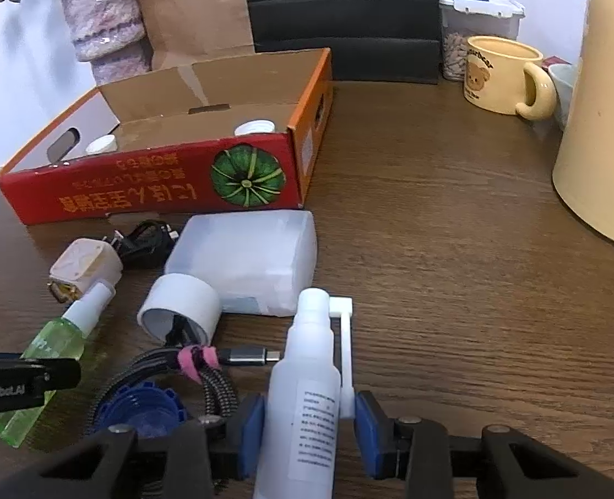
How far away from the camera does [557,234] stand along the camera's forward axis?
27.6 cm

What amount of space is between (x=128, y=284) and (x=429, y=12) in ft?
1.533

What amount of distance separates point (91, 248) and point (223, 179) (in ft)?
0.373

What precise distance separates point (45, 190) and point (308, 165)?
0.256 meters

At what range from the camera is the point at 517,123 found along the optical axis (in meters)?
0.414

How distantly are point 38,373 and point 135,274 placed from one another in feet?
0.485

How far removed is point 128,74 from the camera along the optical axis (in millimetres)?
626

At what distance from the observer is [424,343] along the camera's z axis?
0.734 feet

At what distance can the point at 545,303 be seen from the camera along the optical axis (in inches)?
9.15

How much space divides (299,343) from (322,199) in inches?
8.04

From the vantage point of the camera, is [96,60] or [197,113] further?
[96,60]

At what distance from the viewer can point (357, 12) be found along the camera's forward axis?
0.471 meters

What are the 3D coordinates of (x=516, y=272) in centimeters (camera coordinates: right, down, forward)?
(14.3, 1.2, 25.4)

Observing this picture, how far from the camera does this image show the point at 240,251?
0.784 ft

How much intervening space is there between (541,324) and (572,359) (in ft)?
0.102

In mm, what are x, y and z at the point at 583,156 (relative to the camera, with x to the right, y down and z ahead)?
(216, -82, 265)

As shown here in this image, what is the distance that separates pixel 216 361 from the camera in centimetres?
20.7

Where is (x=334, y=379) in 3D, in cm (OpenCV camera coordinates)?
(1.0, 4.5, 13.6)

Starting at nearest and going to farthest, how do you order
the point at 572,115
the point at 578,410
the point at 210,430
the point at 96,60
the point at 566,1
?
the point at 210,430 < the point at 578,410 < the point at 572,115 < the point at 566,1 < the point at 96,60

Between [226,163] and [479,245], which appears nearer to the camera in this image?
[479,245]

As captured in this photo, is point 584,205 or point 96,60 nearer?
point 584,205

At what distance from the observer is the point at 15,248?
1.177 feet

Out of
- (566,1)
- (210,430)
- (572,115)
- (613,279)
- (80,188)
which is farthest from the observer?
(566,1)
